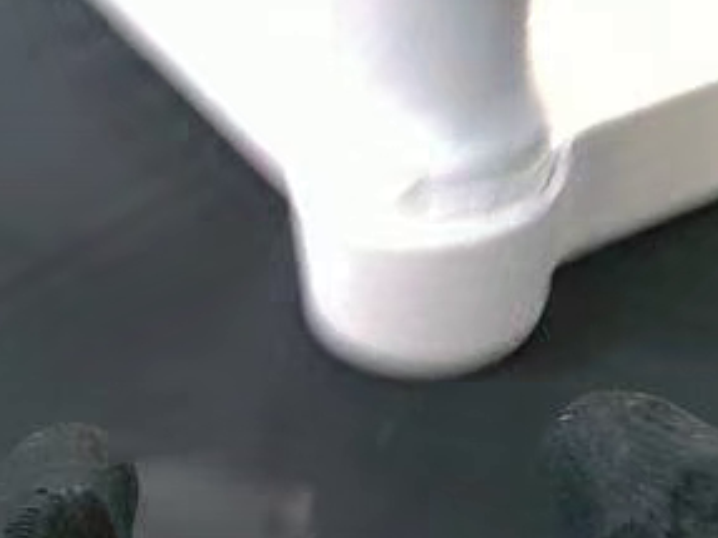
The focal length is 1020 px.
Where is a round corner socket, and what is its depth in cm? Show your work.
Pixel: (415, 290)
Endpoints: (301, 290), (563, 255)
Size in pixels = sqrt((563 - 301)**2 + (290 - 255)**2) = 264 px
Real size ~ 5.7 cm
Depth = focal length * real size / size in pixels = 1020 * 5.7 / 264 = 22.0 cm
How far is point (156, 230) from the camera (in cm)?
27.2
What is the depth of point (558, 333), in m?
0.228
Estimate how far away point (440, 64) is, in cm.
18.3
